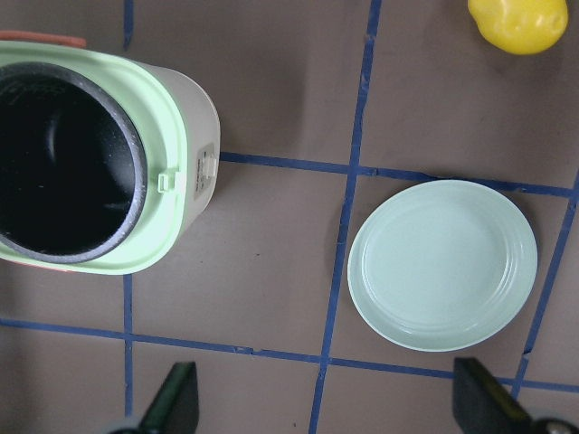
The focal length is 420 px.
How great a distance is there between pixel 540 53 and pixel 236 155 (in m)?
0.320

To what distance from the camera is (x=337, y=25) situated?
0.410 m

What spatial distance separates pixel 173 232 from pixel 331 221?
203 mm

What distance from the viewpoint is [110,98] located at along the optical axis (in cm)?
27.1

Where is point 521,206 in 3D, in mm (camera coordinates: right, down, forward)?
(244, -8, 450)

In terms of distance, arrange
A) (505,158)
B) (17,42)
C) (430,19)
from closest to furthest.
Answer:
(17,42), (430,19), (505,158)

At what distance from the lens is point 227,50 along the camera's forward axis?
42.2 centimetres

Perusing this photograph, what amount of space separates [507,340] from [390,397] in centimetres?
15.9

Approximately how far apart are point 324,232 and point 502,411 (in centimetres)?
36.1

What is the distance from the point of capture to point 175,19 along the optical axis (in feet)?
1.367

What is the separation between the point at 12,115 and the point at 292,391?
42.8 cm

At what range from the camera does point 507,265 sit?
0.459m

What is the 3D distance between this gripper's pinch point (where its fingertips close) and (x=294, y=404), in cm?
42.1

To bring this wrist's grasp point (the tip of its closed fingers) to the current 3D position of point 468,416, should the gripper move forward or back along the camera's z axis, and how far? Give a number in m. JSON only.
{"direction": "back", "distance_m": 0.025}

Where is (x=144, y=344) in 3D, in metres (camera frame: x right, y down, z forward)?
(-0.189, 0.165, 0.525)

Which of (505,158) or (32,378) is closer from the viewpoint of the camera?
(505,158)

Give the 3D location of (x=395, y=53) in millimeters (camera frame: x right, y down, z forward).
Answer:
(100, -159, 414)

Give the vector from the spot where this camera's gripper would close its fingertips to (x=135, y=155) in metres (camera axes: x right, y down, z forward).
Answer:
(-0.118, -0.100, 0.121)

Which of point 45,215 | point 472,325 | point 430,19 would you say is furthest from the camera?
point 472,325

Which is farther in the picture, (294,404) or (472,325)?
(294,404)

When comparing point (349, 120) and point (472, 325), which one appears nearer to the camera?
point (349, 120)

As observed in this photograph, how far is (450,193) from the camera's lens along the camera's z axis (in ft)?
1.429

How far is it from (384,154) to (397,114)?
0.042 meters

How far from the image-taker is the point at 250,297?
19.62 inches

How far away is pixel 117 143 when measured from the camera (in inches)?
15.14

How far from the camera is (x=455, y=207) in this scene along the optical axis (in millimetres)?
445

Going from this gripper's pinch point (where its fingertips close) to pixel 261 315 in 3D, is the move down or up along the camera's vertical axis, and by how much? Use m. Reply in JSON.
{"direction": "down", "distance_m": 0.062}
